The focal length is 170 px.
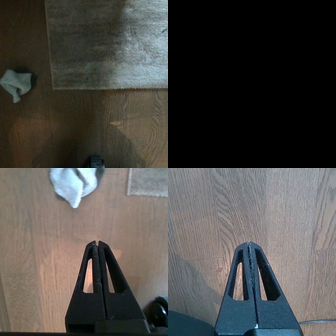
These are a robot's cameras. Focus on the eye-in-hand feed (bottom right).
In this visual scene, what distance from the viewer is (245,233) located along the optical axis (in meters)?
0.447

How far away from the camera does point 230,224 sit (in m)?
0.435

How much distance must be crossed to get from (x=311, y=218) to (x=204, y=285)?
35.9 centimetres

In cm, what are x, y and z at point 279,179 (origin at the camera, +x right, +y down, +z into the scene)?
(6.4, -17.3, 40.3)

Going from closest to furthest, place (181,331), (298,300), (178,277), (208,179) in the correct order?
(208,179) → (181,331) → (178,277) → (298,300)

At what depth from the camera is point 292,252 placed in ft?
1.565

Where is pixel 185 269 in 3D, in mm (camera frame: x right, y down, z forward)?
(-198, 51, 474)

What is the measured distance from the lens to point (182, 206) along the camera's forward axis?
1.331 feet

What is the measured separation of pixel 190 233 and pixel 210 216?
0.071 meters

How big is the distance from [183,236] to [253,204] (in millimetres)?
209

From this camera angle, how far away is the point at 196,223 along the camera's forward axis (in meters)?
0.425

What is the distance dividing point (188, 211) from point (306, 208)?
0.301m

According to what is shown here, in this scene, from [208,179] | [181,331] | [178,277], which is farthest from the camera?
[178,277]

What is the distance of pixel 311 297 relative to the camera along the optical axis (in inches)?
21.37

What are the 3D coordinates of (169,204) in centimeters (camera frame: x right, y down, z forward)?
(-20.9, -12.0, 40.2)

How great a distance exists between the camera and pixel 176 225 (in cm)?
42.3

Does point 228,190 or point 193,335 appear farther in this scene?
point 193,335

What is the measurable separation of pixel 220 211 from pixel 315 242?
10.66 inches

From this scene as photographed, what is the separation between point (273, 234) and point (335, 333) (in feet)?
1.476

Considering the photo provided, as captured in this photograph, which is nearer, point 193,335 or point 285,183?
point 285,183

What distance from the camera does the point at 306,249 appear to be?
18.81 inches

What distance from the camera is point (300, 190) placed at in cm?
41.7

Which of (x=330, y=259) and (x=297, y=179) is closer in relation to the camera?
(x=297, y=179)
